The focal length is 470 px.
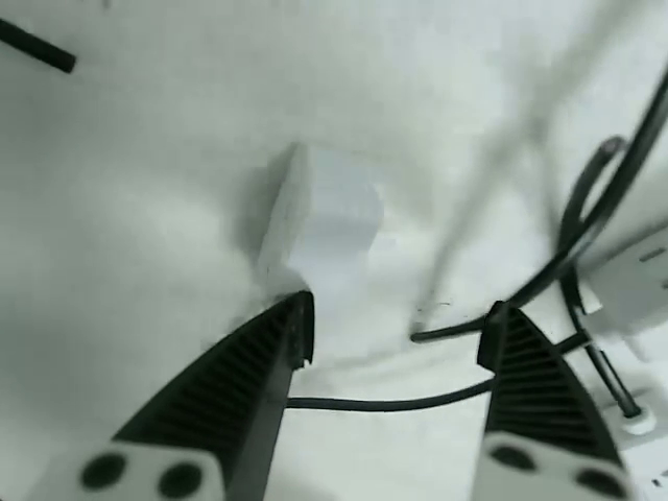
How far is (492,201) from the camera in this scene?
134 mm

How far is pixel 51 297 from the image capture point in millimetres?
169

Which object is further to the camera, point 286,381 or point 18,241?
point 18,241

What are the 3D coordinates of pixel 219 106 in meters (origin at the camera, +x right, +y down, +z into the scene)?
(-0.028, -0.036, 0.124)

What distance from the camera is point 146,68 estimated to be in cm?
12.0

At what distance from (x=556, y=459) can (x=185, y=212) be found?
0.114 metres

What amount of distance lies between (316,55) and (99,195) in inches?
3.07

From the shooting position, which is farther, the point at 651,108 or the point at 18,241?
the point at 18,241

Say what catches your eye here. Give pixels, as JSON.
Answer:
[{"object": "white block", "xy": [317, 224]}]

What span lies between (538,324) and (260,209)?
100 millimetres

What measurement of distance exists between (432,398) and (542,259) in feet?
0.220

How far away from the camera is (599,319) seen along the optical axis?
0.137 metres

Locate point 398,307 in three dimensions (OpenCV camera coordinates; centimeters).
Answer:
(2.3, 2.1, 15.9)

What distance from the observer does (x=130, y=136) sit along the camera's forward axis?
131mm

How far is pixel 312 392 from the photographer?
0.621 feet

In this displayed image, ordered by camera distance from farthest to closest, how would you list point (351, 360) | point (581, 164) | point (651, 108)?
point (351, 360)
point (581, 164)
point (651, 108)

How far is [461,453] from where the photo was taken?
206 mm

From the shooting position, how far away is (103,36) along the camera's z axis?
116mm
